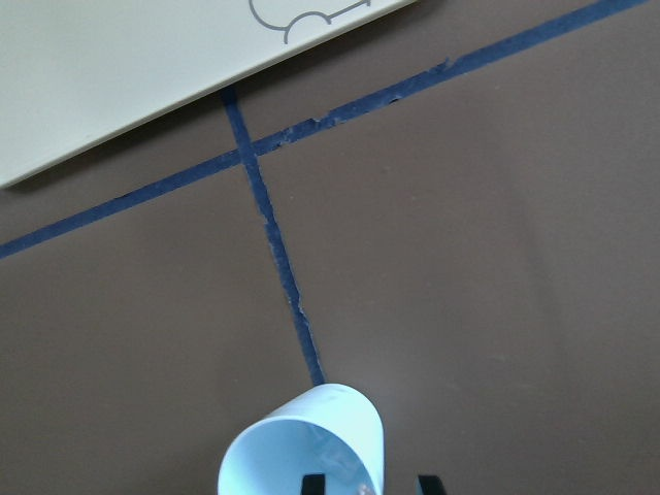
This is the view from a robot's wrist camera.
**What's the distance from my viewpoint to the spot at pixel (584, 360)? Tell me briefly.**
260 mm or so.

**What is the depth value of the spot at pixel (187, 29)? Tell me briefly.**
The camera is 310 mm from the spot at pixel (187, 29).

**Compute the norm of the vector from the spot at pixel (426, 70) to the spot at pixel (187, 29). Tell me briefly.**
I'd say 157 mm.

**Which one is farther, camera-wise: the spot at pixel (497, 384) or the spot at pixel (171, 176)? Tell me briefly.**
The spot at pixel (171, 176) sits farther back.

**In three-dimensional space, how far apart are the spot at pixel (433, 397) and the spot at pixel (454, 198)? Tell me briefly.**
About 117 mm, straight-line.

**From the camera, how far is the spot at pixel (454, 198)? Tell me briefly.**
About 274 mm from the camera.

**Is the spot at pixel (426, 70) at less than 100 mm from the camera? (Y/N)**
N.

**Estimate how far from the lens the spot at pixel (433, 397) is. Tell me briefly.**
I'd estimate 280 mm.

